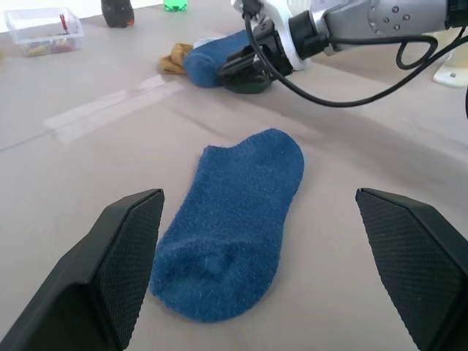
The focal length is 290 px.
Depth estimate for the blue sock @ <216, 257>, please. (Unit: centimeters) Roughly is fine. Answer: 17 centimeters
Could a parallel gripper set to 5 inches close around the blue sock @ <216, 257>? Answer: yes
